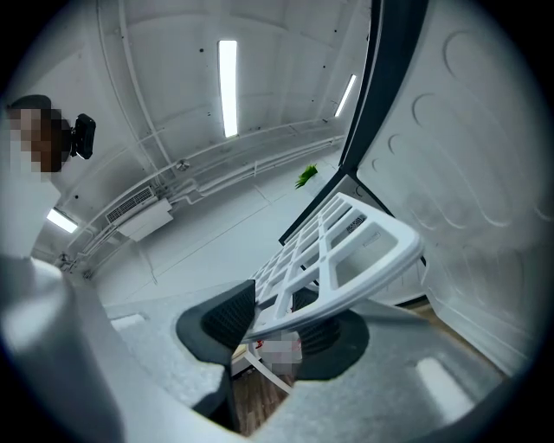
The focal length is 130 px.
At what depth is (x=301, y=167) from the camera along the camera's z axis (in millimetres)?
3447

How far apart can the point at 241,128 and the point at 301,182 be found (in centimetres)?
292.5

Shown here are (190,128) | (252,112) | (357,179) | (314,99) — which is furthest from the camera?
(314,99)

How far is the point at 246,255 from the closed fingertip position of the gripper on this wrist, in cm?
223.1

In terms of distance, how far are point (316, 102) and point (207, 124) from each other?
3300mm

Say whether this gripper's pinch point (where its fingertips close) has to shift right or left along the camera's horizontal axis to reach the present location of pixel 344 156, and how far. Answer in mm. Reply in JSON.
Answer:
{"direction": "right", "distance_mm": 139}

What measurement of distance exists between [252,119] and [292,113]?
1290 mm

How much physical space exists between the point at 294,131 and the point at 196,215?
3404 mm

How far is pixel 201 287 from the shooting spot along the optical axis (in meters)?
1.84

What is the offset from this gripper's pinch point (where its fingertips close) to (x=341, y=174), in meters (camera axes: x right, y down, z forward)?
(0.174, -0.168, 0.197)

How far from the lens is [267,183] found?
9.817 ft

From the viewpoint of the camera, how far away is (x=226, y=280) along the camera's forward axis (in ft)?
6.43

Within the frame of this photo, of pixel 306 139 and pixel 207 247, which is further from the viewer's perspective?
pixel 306 139

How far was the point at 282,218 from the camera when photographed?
8.615 feet

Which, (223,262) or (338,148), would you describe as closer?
(223,262)

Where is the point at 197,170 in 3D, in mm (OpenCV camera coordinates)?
(-1447, -915, 2132)

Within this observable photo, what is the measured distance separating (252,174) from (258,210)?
29.42 inches

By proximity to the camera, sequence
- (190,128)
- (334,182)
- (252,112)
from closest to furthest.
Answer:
(334,182) < (190,128) < (252,112)

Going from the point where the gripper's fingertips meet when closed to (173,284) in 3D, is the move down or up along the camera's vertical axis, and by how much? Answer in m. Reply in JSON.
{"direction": "down", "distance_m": 1.057}

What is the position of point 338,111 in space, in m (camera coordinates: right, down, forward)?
(1.680, -2.893, 2.705)

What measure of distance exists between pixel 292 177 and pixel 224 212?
1.83 metres

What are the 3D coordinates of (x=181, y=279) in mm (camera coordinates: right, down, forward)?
(-1609, 1033, 1825)

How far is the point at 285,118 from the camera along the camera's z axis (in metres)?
3.06

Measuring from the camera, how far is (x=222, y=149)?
2.53 meters

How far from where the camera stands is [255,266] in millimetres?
2144

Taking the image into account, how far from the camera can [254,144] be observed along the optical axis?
2783 mm

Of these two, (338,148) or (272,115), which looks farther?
(338,148)
